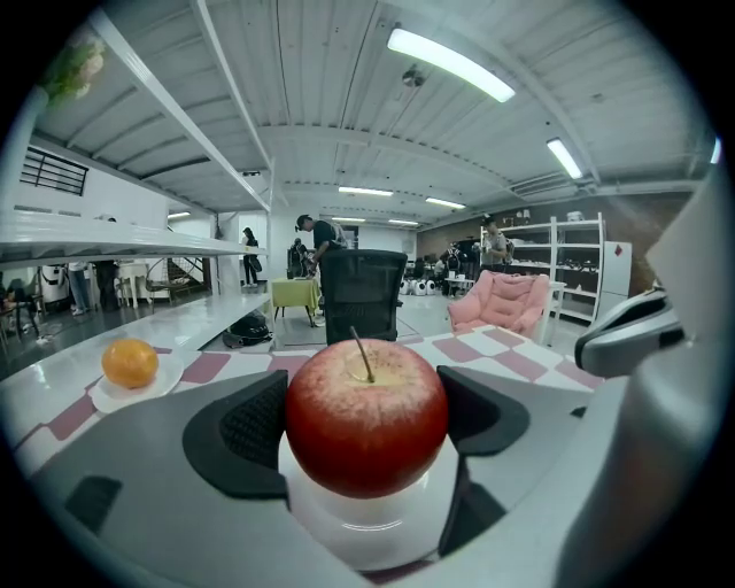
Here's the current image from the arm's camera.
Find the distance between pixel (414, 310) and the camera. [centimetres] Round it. Close to 335 centimetres.
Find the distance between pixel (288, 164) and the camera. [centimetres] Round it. Close to 283 centimetres.
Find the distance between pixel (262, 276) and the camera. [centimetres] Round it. Close to 455 centimetres.
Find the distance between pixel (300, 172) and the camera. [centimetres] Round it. Close to 320 centimetres.
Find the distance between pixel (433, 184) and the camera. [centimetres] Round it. Close to 371 centimetres.
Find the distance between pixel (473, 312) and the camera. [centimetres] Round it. Close to 134 centimetres.
